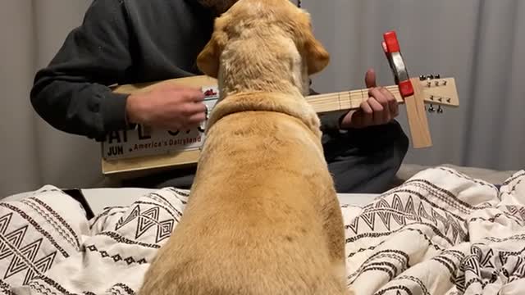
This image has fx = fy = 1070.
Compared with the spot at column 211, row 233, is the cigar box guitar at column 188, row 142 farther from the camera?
yes

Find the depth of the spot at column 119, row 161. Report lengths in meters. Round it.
2.6

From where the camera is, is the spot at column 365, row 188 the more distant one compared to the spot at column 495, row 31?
no

